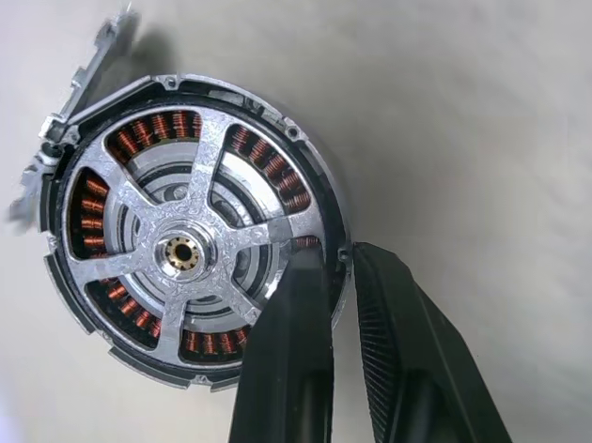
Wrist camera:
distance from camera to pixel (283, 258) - 100 mm.
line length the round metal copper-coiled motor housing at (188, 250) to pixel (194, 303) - 16 mm.
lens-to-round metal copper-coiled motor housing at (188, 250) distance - 102 mm.
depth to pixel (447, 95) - 113 mm.
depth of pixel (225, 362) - 105 mm.
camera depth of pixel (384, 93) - 117 mm.
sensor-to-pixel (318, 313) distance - 68 mm.
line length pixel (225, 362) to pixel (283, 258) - 35 mm.
